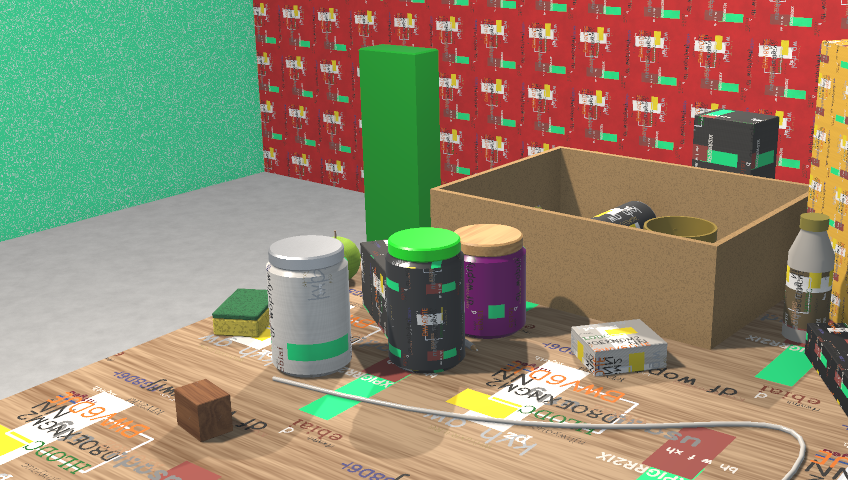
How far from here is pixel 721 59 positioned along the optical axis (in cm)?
353.6

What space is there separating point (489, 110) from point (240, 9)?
4.555ft

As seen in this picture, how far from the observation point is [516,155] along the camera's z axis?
13.714 feet

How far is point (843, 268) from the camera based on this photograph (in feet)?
4.056

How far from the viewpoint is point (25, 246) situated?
415.8 cm

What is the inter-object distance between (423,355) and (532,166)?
505 millimetres

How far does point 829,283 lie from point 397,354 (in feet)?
1.572

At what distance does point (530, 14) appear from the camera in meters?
3.978

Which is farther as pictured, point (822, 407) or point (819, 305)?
point (819, 305)

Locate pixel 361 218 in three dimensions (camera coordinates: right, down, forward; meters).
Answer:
(-0.253, -0.087, 4.411)

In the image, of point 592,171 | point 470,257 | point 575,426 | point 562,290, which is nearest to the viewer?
point 575,426

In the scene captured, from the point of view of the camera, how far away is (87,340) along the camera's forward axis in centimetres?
326.2

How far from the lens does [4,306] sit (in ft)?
11.647

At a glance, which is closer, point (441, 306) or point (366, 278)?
point (441, 306)

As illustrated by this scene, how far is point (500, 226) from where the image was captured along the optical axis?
4.168ft

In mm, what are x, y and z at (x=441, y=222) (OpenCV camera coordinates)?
(23, -23, 1412)

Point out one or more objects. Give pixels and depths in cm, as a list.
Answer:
- jar (493, 280): 121.5 cm

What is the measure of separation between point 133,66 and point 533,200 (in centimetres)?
331.4
